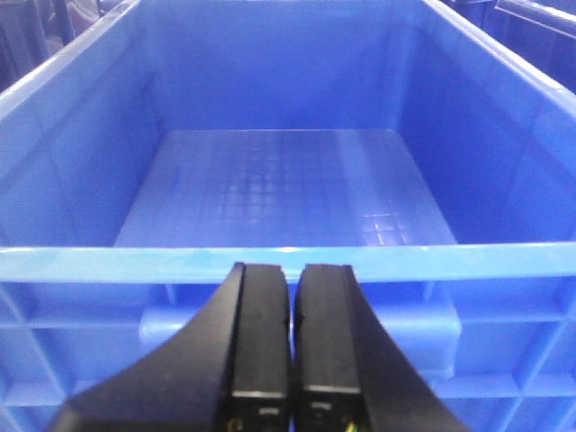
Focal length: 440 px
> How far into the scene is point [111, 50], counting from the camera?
0.357 m
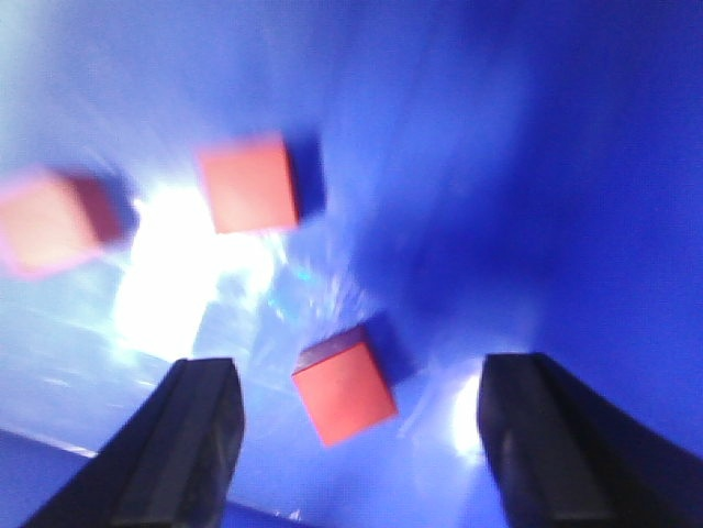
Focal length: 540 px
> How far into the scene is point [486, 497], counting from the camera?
0.215 m
